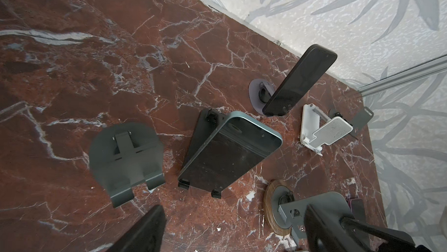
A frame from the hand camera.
**Tell me whether the round grey stand seen at (254, 90) is left or right of the end effector.**
right

**What's the approach-axis offset to the round grey stand seen at (254, 90) from the fingertips, in metres? Just the number.**
0.305

